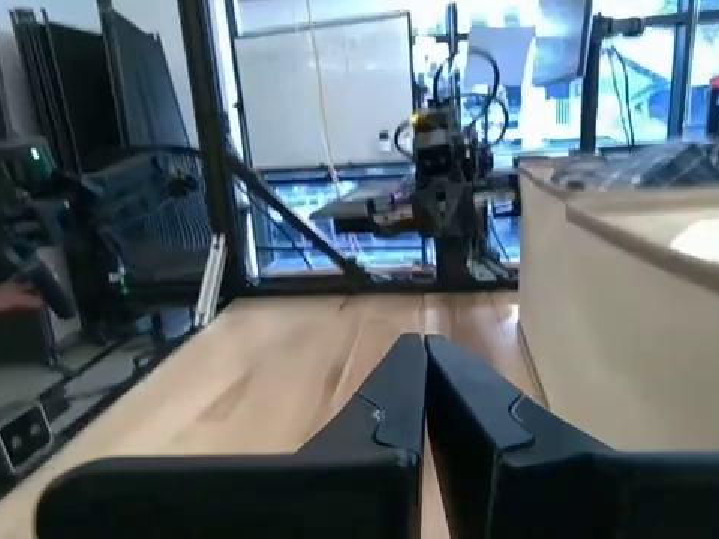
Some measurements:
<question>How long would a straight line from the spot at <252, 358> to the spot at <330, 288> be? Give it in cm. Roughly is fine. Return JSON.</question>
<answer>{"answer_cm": 24}</answer>
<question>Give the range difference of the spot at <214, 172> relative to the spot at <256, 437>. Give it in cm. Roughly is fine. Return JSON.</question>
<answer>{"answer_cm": 35}</answer>
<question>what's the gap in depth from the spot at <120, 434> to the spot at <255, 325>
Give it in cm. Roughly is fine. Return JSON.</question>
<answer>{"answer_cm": 25}</answer>
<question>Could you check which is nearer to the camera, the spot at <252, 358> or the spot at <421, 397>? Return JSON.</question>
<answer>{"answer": "spot at <421, 397>"}</answer>
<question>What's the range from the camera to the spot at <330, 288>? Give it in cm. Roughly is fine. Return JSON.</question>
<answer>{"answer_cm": 82}</answer>
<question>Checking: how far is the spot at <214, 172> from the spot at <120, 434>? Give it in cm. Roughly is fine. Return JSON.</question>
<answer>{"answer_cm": 45}</answer>
